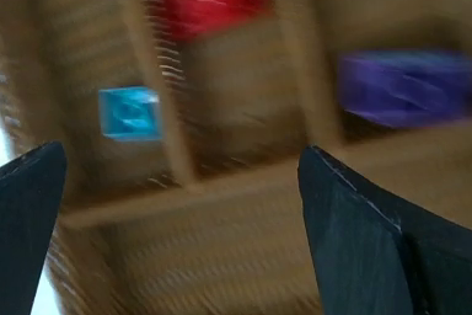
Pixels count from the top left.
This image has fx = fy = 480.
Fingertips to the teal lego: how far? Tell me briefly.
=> Close to 171 mm.
